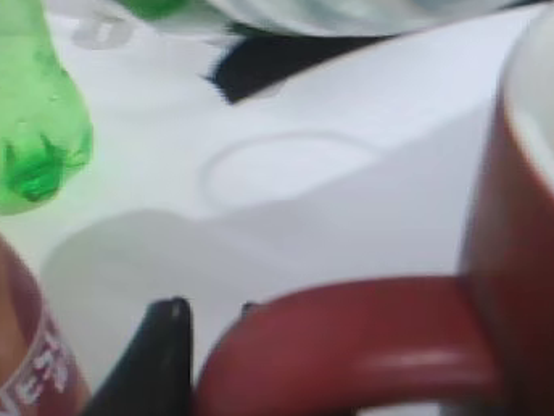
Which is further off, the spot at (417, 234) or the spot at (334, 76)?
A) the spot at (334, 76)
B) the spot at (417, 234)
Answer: A)
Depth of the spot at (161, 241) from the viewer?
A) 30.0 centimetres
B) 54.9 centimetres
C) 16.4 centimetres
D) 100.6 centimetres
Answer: A)
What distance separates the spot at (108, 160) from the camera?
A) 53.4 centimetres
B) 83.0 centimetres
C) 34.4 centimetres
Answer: C)
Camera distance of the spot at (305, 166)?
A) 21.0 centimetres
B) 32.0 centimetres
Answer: B)
